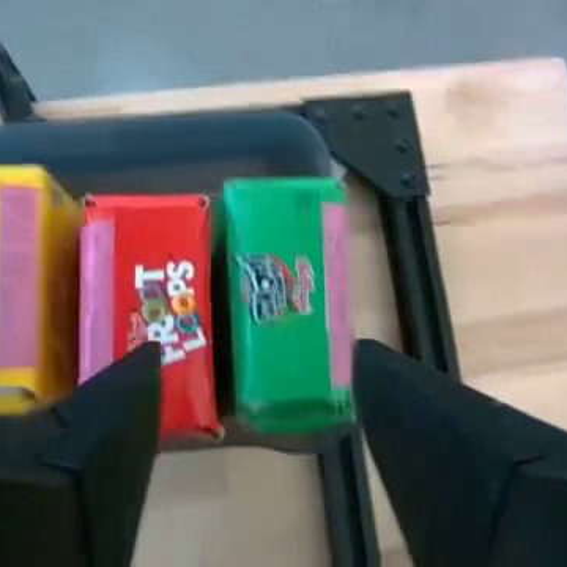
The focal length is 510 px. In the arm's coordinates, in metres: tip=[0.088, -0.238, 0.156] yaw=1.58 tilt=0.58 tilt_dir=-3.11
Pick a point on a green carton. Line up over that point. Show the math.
Green carton: at (284, 213)
Spot straight below the gripper: (260, 372)
Error right in the image ≈ 0.007 m
Error up in the image ≈ 0.048 m
Image right, in the arm's axes = (cos(yaw), sin(yaw)) = (cos(1.58), sin(1.58)) = (-0.009, 1.000)
Image up, in the arm's axes = (-sin(yaw), cos(yaw)) = (-1.000, -0.009)
Move = error right · image right + error up · image up = 0.007 · (-0.009, 1.000) + 0.048 · (-1.000, -0.009) = (-0.048, 0.007) m
New position = tip + move = (0.088, -0.238) + (-0.048, 0.007) = (0.040, -0.231) m
Distance to move = √((-0.048)² + 0.007²) = 0.049 m
Already lined up (within 0.02 m)? 0.049 ≥ 0.02, so no
